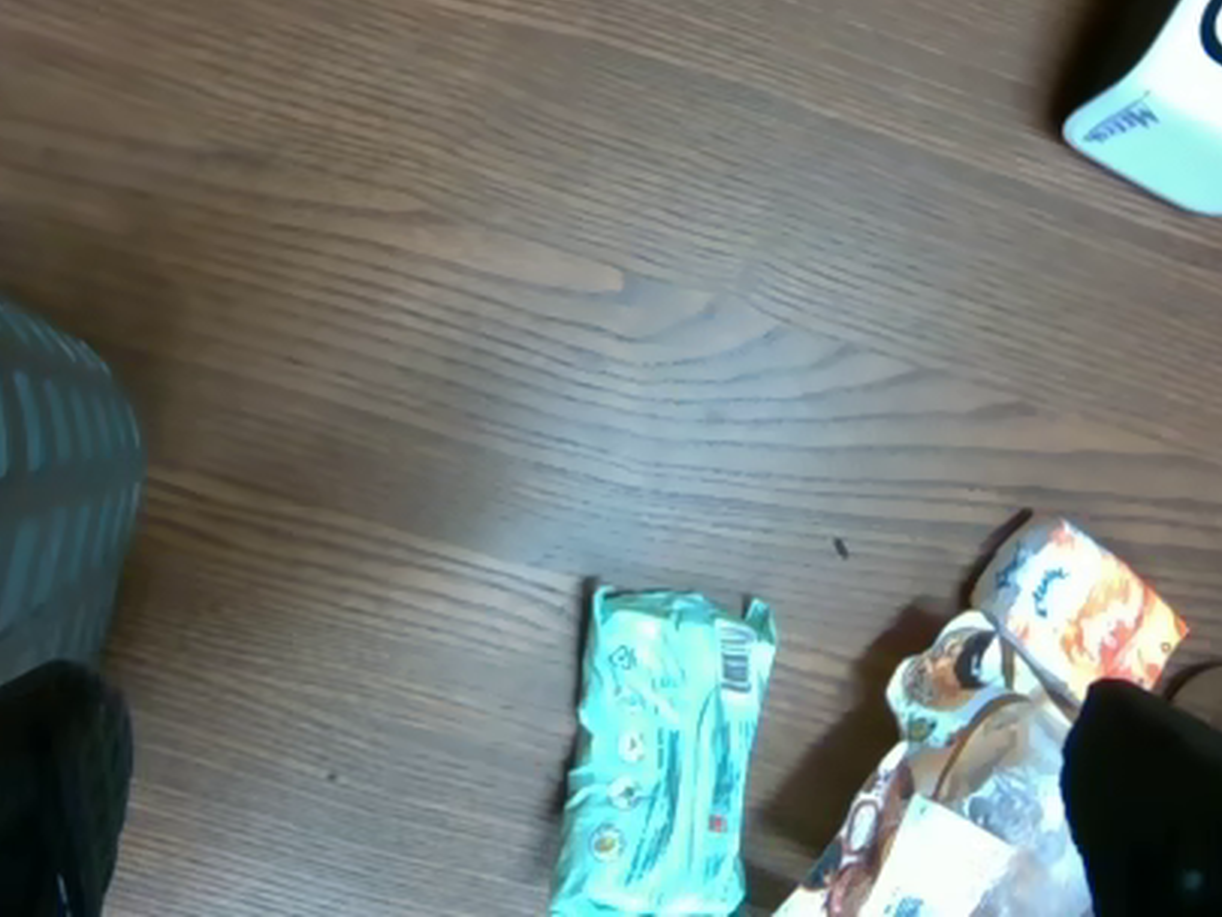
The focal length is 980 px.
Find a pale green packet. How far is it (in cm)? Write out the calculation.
Location: (680, 659)
Edges: (577, 748), (745, 769)
Size in pixels = √((745 − 577)² + (769 − 748)²) = 169 px
True size ≈ 6.3 cm
Depth = focal length × true size / size in pixels = 980 × 6.3 / 169 = 36.5 cm
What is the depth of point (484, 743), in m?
0.38
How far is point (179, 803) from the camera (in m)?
0.36
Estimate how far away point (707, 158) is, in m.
0.40
